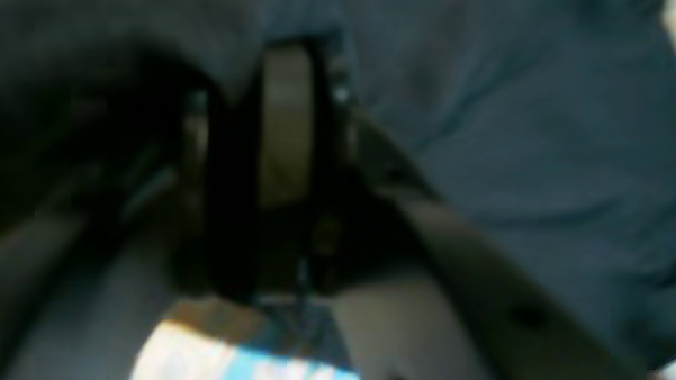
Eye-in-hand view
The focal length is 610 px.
Operator: What's the range from the camera to the spot at (x=59, y=331), in cm?
Robot: The depth is 6.7 cm.
Operator: From where the camera is, is the spot at (x=478, y=69) the more distant one compared to the spot at (x=72, y=249)?
Robot: yes
Operator: What depth does the camera see the spot at (x=294, y=231) at, in cm?
Robot: Around 10.1 cm.
Operator: Does the spot at (x=405, y=204) or the spot at (x=558, y=188) sit farther from the camera?
Robot: The spot at (x=558, y=188) is the farther one.
Operator: Along the viewing direction, how far away is the spot at (x=87, y=364), in cm?
Robot: 7.6 cm, roughly.
Operator: How far do you reckon the spot at (x=87, y=364) is from the spot at (x=405, y=204), in cm?
Robot: Around 4.6 cm.
Operator: How far apart are the spot at (x=558, y=188) and the spot at (x=478, y=69) in real space, point to point, in cm?
Robot: It comes to 12.0 cm.
